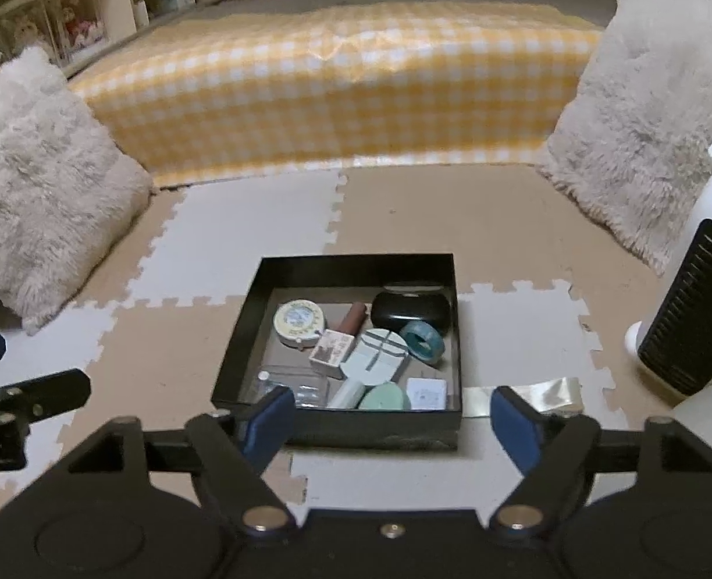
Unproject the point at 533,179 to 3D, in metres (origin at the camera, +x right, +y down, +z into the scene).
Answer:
(0.273, -0.171, 0.617)

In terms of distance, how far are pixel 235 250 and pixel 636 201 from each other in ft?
1.719

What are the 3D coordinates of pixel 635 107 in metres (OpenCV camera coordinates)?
(0.329, -0.219, 0.406)

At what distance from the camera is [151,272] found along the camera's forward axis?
0.568m

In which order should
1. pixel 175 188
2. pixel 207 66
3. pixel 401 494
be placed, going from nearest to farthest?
pixel 401 494, pixel 207 66, pixel 175 188

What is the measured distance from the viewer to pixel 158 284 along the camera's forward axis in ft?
1.796

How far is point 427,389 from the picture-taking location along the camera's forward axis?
357 mm

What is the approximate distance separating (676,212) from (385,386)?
387 millimetres

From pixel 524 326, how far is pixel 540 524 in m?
0.401

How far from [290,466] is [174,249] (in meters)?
0.389

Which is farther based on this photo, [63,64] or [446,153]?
[63,64]

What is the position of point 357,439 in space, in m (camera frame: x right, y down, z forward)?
(0.000, 0.120, 0.335)

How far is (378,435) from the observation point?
32.7cm

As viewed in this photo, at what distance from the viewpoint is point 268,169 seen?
0.715 m

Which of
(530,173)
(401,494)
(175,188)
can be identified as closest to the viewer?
(401,494)

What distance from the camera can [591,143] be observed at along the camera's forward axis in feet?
1.603

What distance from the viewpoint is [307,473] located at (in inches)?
13.49

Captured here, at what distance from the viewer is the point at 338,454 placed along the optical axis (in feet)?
1.153

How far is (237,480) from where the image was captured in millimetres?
66

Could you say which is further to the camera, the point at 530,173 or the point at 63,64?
the point at 63,64

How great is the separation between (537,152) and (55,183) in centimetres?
74.5

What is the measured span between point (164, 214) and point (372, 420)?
0.548 metres

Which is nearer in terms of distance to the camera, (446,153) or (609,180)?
(609,180)
